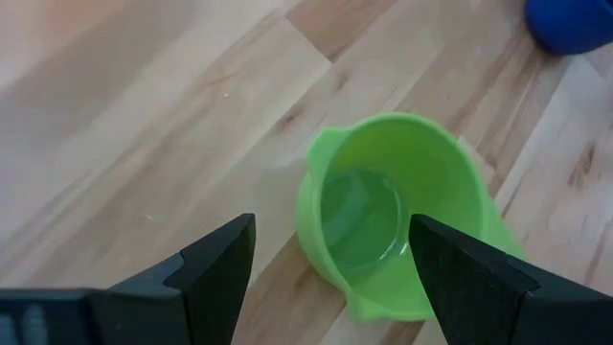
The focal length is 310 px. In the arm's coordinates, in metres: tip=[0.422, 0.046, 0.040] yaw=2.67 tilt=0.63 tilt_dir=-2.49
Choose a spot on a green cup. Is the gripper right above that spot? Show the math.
Green cup: pixel (393, 171)
Spot straight below the gripper: (304, 232)
Error right in the image ≈ 0.046 m
Error up in the image ≈ 0.031 m
Image right, in the arm's axes = (cos(yaw), sin(yaw)) = (cos(2.67), sin(2.67)) = (-0.891, 0.454)
Image up, in the arm's axes = (-sin(yaw), cos(yaw)) = (-0.454, -0.891)
Move = error right × image right + error up × image up = 0.046 × (-0.891, 0.454) + 0.031 × (-0.454, -0.891) = (-0.055, -0.007) m
New position = tip + move = (0.422, 0.046) + (-0.055, -0.007) = (0.367, 0.039) m
Distance to move = √((-0.055)² + (-0.007)²) = 0.055 m
Lined up (within 0.02 m)? 0.055 ≥ 0.02, so no
